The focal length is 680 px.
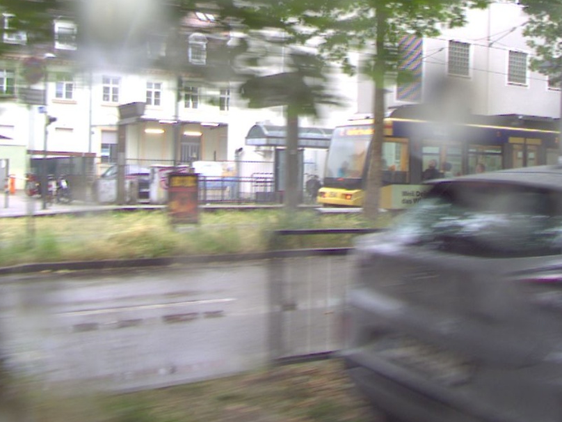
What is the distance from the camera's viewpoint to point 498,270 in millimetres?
2740

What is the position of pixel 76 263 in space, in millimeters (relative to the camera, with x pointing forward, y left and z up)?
(9980, 3022, -739)

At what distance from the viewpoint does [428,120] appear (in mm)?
19545

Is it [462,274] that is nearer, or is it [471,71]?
[462,274]

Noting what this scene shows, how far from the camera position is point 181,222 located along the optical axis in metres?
12.2

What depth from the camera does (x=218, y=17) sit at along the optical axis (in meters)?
4.02

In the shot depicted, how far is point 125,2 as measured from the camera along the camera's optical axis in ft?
13.0

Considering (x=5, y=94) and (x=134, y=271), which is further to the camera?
(x=134, y=271)

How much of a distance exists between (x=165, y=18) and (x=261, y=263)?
28.6 feet

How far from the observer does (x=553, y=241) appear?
281cm

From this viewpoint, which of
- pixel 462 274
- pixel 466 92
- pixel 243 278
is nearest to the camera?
pixel 462 274

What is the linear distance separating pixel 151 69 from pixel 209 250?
7643 millimetres

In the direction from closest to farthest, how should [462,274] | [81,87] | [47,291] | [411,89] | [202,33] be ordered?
[462,274] < [202,33] < [81,87] < [47,291] < [411,89]

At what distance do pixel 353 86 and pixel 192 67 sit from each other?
24835 mm

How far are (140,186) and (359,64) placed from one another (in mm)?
10063

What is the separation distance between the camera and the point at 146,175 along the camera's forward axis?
89.2 feet

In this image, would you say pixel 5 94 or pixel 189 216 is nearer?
pixel 5 94

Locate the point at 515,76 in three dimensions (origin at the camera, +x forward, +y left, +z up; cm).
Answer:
(3363, -1130, 632)

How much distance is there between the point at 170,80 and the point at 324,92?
26309 millimetres

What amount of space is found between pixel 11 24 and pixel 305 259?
9.44m

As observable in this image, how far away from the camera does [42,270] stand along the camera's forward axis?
31.7 ft

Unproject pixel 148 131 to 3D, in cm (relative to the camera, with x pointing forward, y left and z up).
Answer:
(5413, 1067, 606)

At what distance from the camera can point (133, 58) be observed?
403cm
